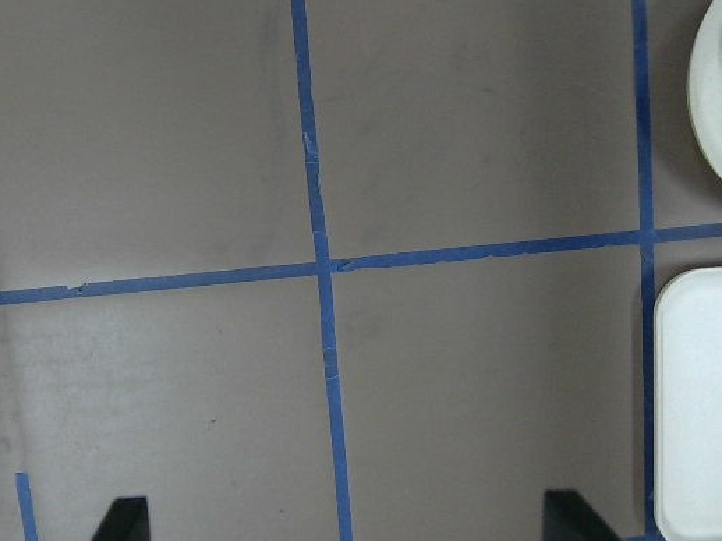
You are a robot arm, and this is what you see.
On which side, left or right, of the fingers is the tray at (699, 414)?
In this image, the tray at (699, 414) sits on the gripper's right.
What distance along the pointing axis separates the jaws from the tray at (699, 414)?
Counting only the direction the gripper points, the tray at (699, 414) is ahead of the jaw tips by 32.7 cm.
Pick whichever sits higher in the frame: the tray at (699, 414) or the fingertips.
In the frame, the tray at (699, 414) appears higher than the fingertips.
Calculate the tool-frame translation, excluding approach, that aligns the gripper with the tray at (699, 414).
The in-plane displacement from the gripper axis to the tray at (699, 414) amounts to 29.6 cm to the right and 8.6 cm down.
